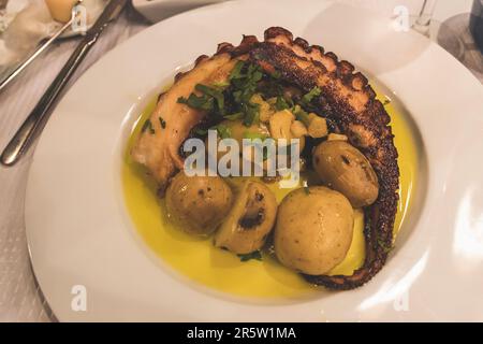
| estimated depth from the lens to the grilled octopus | 378 millimetres. |
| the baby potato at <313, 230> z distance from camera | 338 millimetres. |
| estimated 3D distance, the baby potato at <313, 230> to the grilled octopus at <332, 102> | 79 millimetres. |
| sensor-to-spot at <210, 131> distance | 383 millimetres. |
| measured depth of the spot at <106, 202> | 370 millimetres. |
